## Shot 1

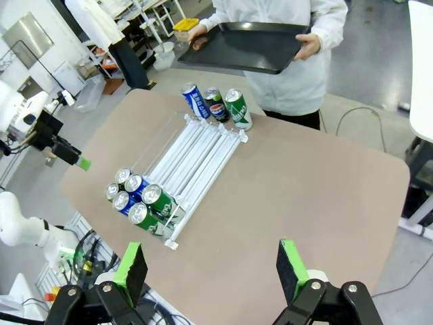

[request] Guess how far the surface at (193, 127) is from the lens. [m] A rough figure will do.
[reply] Approx. 0.8 metres
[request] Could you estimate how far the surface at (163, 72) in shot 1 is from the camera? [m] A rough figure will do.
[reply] Approx. 2.9 metres
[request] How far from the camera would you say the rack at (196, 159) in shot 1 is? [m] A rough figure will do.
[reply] Approx. 0.7 metres
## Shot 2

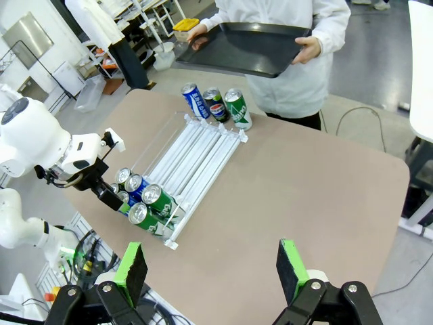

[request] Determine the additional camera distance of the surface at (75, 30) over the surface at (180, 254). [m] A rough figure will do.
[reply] Approx. 2.7 metres
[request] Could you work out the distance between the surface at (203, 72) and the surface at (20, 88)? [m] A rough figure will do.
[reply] Approx. 3.1 metres
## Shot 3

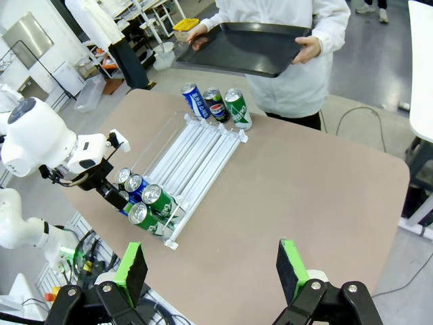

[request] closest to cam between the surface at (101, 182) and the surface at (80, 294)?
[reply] The surface at (80, 294)
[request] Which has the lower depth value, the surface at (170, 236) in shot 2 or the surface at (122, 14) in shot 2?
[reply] The surface at (170, 236) in shot 2
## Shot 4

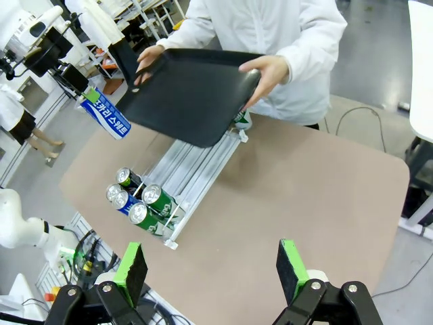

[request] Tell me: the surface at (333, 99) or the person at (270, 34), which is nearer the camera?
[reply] The person at (270, 34)
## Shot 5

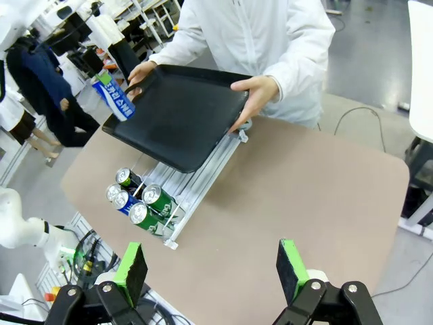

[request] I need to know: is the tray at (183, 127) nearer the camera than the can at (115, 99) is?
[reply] No
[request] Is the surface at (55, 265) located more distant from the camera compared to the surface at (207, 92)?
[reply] Yes
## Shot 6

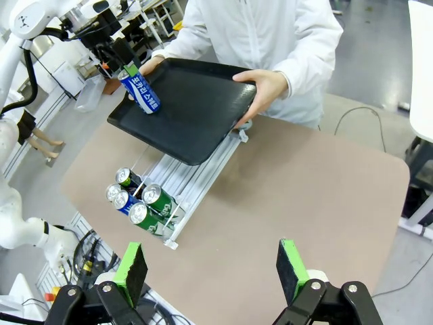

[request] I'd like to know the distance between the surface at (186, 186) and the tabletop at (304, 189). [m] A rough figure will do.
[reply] Approx. 0.3 metres
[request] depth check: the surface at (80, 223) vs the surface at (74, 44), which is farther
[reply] The surface at (74, 44)
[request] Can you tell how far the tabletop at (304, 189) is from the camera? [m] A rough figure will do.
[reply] Approx. 0.6 metres
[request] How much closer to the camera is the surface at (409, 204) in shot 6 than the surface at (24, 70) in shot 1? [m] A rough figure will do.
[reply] 1.8 metres
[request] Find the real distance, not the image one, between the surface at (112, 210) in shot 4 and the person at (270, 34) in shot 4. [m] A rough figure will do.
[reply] Approx. 0.7 metres
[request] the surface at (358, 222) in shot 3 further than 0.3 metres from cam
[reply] Yes
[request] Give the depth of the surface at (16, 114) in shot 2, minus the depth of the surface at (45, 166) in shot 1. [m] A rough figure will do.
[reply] -2.6 metres
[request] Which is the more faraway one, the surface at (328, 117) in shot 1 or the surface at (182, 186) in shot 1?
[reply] The surface at (328, 117) in shot 1
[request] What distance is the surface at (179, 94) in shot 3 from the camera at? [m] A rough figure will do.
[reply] Approx. 2.5 metres
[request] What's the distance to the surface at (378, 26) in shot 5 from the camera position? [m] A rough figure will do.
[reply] Approx. 2.1 metres
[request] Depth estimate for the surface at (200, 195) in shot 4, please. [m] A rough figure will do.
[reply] Approx. 0.7 metres
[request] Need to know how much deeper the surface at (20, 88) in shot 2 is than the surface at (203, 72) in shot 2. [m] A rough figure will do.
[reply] Approx. 0.4 metres
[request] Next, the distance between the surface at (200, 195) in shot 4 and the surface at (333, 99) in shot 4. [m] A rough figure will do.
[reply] Approx. 1.6 metres
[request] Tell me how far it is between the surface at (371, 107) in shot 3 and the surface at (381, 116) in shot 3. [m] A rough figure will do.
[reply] Approx. 0.1 metres
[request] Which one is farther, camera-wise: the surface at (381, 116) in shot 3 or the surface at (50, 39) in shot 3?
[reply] The surface at (50, 39) in shot 3
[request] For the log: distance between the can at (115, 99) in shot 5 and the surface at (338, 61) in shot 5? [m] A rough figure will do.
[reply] Approx. 2.2 metres
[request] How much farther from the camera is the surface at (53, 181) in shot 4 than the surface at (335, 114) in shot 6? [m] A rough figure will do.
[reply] 0.9 metres
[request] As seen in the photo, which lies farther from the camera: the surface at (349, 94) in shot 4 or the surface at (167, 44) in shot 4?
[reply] The surface at (349, 94) in shot 4
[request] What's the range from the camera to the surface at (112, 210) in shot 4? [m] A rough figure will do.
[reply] Approx. 0.8 metres
